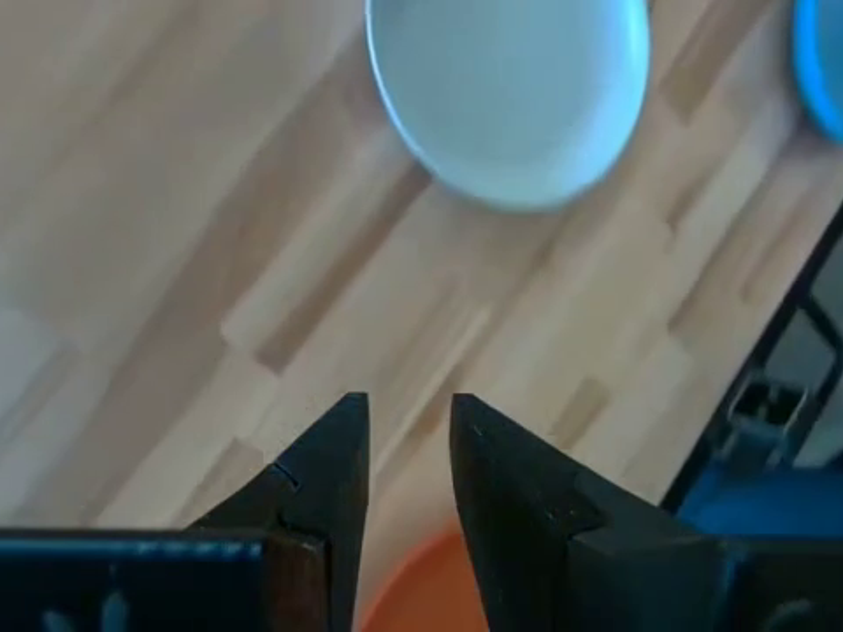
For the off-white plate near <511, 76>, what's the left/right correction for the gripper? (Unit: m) Best guess: 0.081 meters to the right.
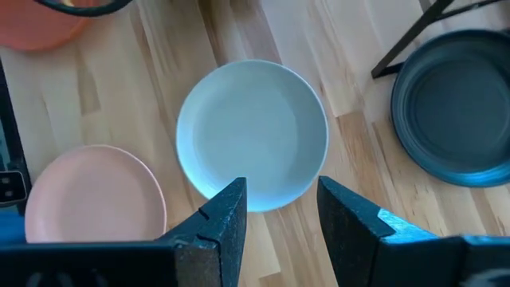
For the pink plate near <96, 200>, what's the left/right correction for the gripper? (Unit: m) Best guess: 0.245 meters to the left.
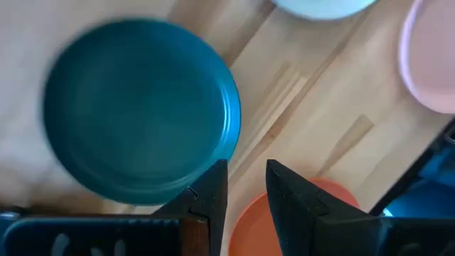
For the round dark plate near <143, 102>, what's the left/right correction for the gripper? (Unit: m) Best guess: 0.107 meters to the left.
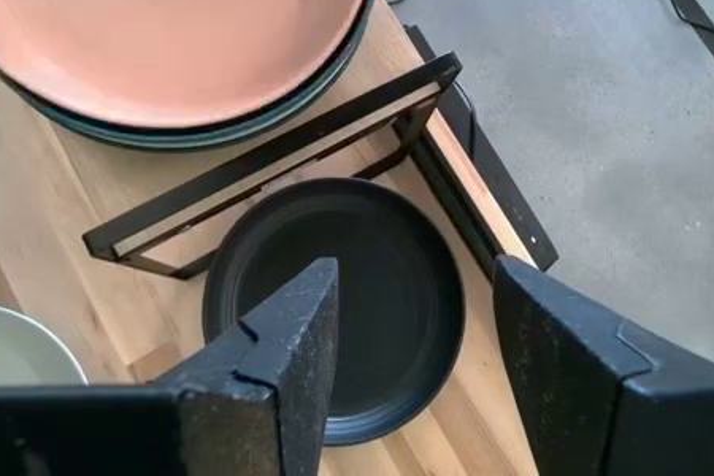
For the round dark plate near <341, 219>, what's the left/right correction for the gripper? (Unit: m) Best guess: 0.035 meters to the left.
